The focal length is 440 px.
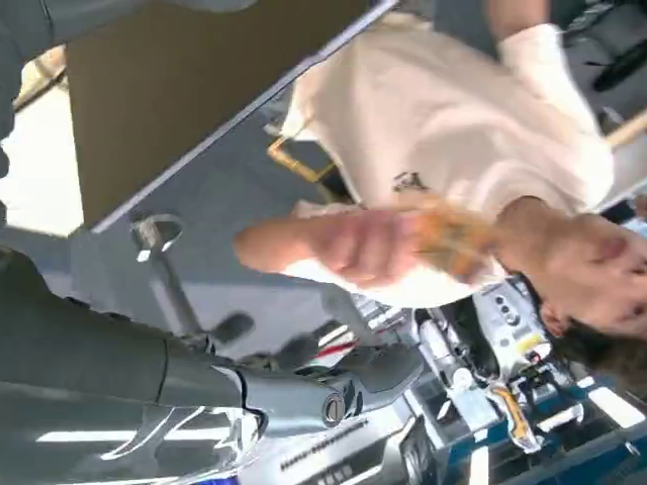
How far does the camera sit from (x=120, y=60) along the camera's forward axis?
0.246 metres

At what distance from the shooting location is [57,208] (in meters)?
0.533

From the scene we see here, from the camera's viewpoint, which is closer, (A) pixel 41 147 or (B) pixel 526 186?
(A) pixel 41 147

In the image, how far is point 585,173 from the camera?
0.679 metres

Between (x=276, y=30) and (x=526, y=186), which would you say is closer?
(x=276, y=30)

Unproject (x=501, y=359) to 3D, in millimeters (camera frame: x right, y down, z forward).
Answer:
(634, 417, 1580)

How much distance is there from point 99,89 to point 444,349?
1601mm

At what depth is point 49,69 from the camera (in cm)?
38.3

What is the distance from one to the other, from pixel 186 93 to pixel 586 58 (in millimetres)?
2826

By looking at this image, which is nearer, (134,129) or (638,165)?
(134,129)

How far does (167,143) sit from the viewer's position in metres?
0.195

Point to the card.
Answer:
[449, 235]

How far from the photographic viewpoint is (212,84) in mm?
198

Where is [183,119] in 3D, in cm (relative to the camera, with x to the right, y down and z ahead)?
(-6.4, -5.6, 19.7)

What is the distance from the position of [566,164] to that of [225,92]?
641 millimetres

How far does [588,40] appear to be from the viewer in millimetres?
2413

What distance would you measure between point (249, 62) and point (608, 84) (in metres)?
2.758

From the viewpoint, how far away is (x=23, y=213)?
510mm
